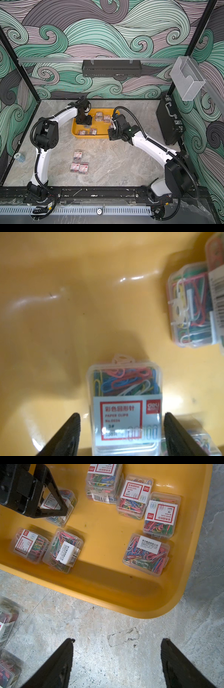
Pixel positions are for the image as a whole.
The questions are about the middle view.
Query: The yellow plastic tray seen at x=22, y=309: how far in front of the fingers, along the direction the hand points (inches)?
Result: Projected onto the approach axis, the distance from the fingertips to the yellow plastic tray seen at x=22, y=309 comes to 1.2 inches.
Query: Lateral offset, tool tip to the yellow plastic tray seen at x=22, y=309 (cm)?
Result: For the fingers to line up with the yellow plastic tray seen at x=22, y=309, the hand should shift 7.1 centimeters left.
